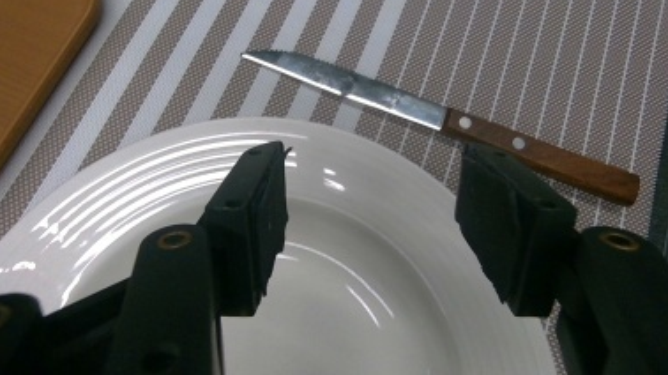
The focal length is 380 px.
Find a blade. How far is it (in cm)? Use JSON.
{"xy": [318, 73], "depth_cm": 19.4}
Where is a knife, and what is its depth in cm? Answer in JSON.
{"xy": [599, 177], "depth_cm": 18.2}
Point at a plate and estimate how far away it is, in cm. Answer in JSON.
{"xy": [380, 305], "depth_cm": 15.6}
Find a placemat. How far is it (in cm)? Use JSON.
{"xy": [529, 36], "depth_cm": 21.0}
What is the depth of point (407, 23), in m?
0.207
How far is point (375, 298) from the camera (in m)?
0.157
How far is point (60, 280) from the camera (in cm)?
13.8
